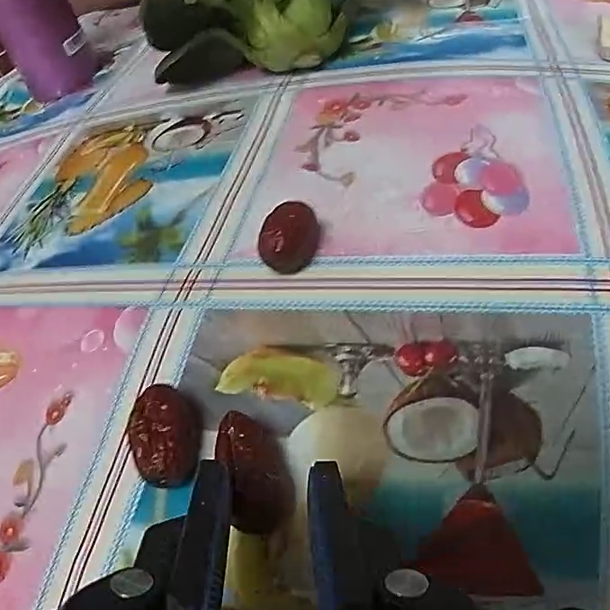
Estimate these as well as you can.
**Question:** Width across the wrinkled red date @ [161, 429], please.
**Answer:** 2.0 cm

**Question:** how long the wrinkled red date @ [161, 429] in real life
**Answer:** 2.9 cm

